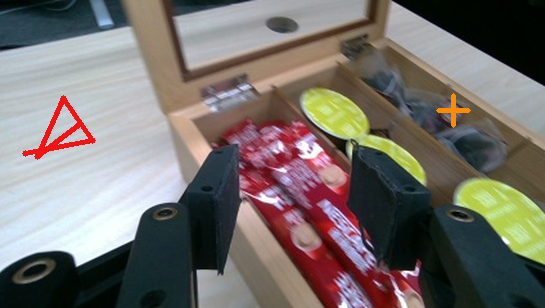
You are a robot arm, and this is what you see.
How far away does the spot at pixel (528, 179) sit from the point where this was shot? 0.215 m
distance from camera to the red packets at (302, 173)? 0.162 m
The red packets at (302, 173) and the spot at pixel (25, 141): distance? 0.252 m
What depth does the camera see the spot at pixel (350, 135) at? 0.190 m
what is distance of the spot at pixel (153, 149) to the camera 0.256 m
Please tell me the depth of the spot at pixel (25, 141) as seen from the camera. 0.246 m
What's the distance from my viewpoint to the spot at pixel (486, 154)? 0.206 m
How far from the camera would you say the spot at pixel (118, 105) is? 0.284 m
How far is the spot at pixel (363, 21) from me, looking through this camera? 0.255 m
